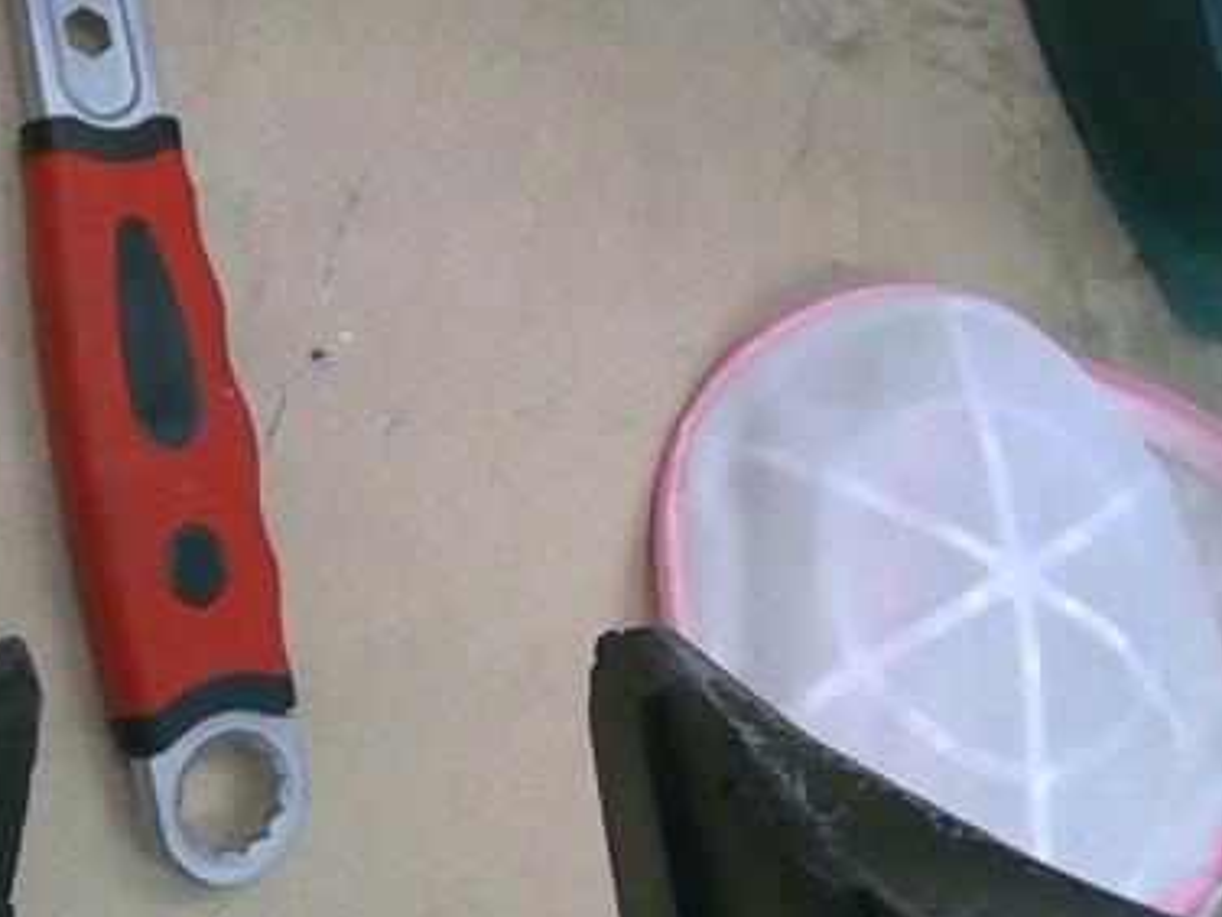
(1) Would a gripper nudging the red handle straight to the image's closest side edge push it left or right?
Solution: left
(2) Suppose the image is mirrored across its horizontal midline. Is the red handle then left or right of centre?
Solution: left
